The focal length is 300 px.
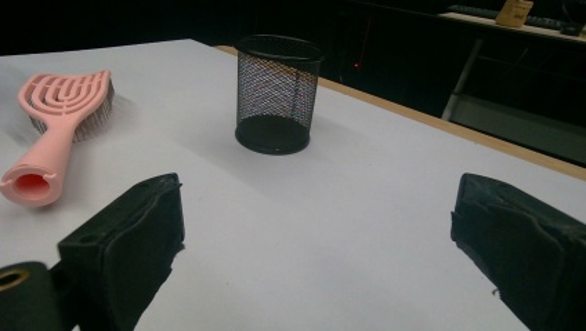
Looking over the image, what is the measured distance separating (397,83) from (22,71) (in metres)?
1.669

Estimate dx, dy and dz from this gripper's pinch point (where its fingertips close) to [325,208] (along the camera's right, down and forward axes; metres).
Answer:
(0.019, 0.029, 0.136)

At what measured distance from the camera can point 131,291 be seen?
6.2 centimetres

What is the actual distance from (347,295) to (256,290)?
0.184 ft

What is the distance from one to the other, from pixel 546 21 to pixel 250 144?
143.7 centimetres

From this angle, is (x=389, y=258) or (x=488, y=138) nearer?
(x=389, y=258)

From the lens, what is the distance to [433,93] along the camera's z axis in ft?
5.172

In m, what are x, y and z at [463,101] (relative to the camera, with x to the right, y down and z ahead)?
(0.875, -0.328, 1.526)

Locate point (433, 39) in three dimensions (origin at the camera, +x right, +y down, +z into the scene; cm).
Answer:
(70.7, -63.5, 149.9)

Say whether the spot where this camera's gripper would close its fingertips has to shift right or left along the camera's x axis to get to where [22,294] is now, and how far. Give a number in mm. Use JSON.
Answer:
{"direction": "left", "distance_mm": 53}

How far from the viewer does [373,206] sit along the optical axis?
25.9 centimetres

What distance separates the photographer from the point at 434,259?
217 mm

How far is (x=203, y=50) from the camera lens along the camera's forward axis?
60.6 cm

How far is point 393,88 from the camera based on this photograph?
5.772 feet

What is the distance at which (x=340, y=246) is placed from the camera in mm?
217

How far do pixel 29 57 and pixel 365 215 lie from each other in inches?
21.04

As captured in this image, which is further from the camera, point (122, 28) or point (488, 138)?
point (122, 28)

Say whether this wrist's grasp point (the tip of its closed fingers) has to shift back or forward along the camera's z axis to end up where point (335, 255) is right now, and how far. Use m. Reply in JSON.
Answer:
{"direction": "forward", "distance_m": 0.097}

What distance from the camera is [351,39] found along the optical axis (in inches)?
76.30

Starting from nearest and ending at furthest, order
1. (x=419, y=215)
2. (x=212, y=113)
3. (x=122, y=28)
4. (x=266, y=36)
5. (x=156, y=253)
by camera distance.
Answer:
(x=156, y=253) → (x=419, y=215) → (x=266, y=36) → (x=212, y=113) → (x=122, y=28)

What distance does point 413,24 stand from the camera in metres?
0.993

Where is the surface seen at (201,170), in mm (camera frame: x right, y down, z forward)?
(-83, 4, 272)

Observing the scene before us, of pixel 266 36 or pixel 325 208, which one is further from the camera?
pixel 266 36

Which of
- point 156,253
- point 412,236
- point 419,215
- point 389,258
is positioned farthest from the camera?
point 419,215

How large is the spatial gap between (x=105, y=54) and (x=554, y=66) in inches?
69.56

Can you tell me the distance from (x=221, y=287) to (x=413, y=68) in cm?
166.7

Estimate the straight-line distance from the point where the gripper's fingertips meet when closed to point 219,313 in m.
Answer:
0.105
